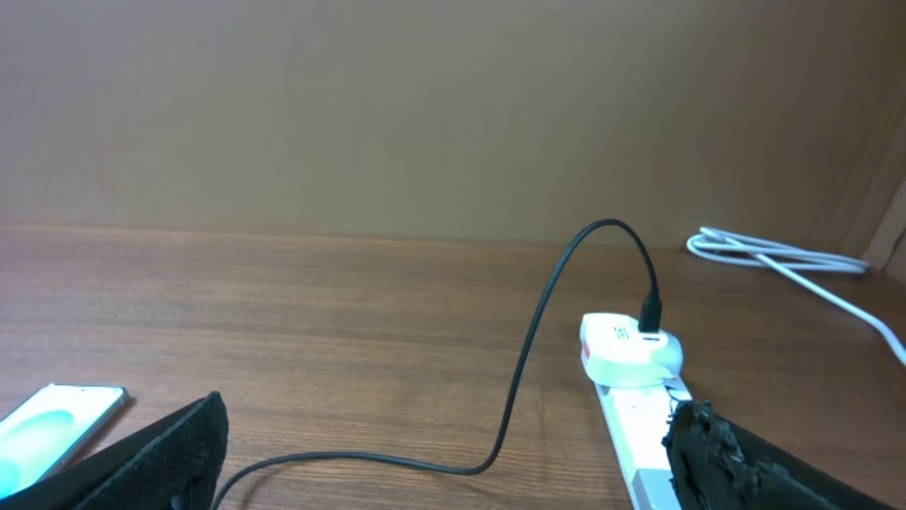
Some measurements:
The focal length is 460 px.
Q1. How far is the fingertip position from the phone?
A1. Distance is 0.366 m.

